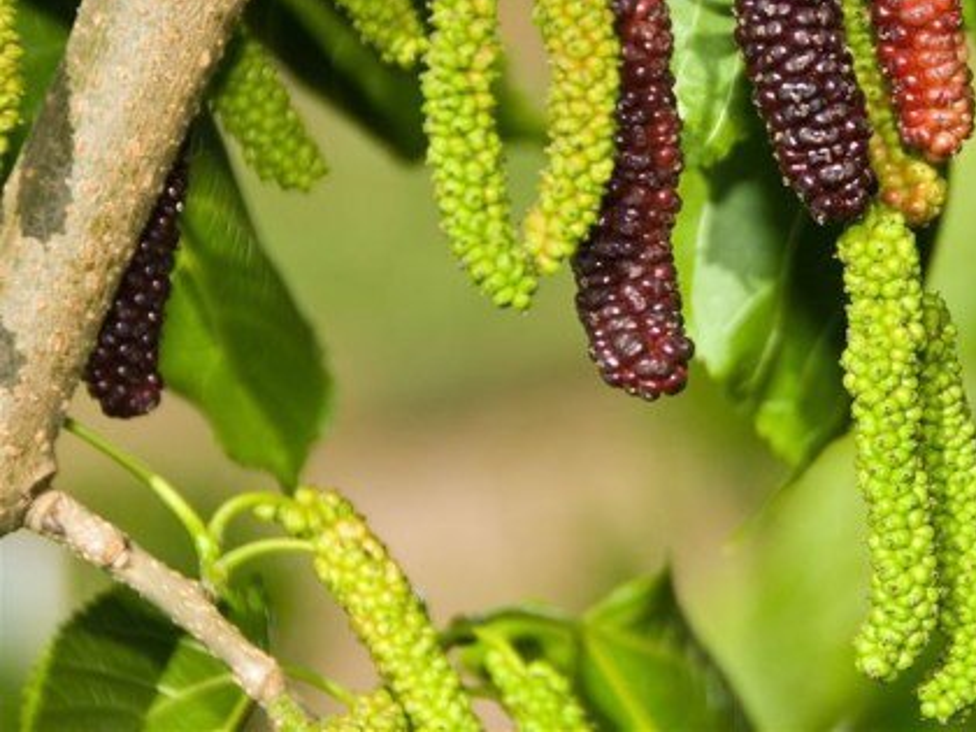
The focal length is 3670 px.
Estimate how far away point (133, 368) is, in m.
0.564
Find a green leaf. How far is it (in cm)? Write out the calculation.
Location: (240, 331)
Opposite edges: (198, 126), (286, 484)
Span in the image = √((286 - 198)² + (484 - 126)²) = 369 px
Actual span ≈ 6.9 cm
Depth = focal length · actual span / span in the image = 3670 · 6.9 / 369 = 68.6 cm
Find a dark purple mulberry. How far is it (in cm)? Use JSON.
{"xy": [640, 163], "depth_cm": 51.6}
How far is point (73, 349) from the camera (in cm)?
55.4
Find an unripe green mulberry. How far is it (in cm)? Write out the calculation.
Location: (888, 438)
Opposite edges: (879, 205), (898, 670)
Span in the image = √((898 - 879)² + (670 - 205)²) = 465 px
Actual span ≈ 6.6 cm
Depth = focal length · actual span / span in the image = 3670 · 6.6 / 465 = 52.1 cm
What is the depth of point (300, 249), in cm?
91.3
